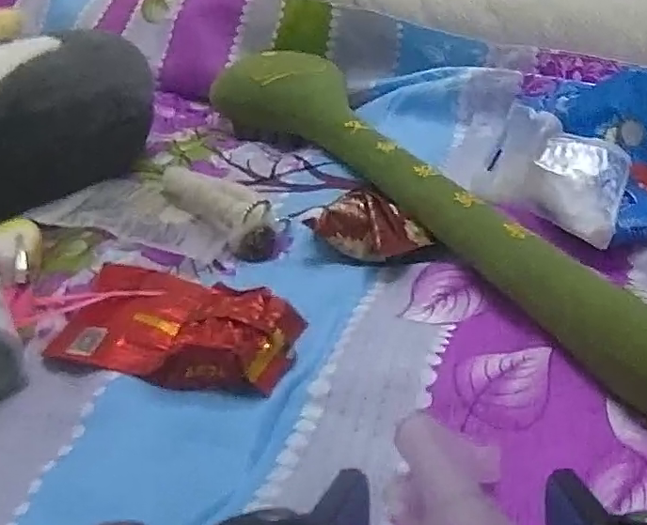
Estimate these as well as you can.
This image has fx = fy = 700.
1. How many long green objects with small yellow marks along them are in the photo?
There is one.
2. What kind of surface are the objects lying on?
A colourful patterned cloth
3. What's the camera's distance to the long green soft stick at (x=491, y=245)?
Depth: 12.7 inches.
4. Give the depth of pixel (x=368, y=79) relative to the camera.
Approximately 22.8 inches.
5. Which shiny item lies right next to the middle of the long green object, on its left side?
A crumpled brown wrapper
